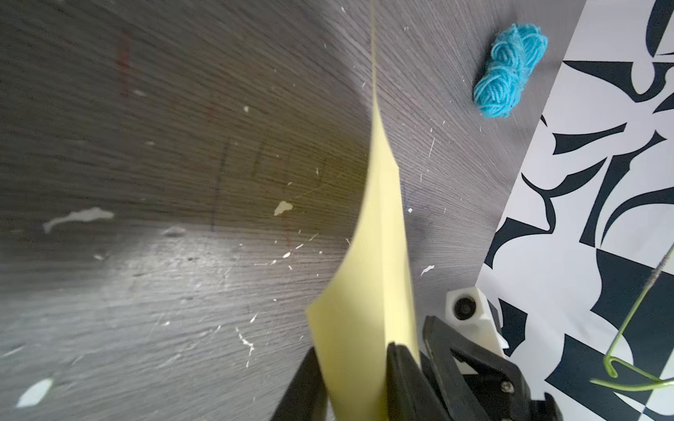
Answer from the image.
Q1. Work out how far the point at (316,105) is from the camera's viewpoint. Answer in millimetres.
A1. Around 141 mm.

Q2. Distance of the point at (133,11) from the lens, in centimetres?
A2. Approximately 8.5 cm.

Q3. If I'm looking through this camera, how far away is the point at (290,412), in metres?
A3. Approximately 0.066 m.

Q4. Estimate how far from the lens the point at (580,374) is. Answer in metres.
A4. About 0.476 m.

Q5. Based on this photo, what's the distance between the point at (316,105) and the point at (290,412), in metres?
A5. ~0.123 m

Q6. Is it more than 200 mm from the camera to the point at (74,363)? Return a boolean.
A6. False

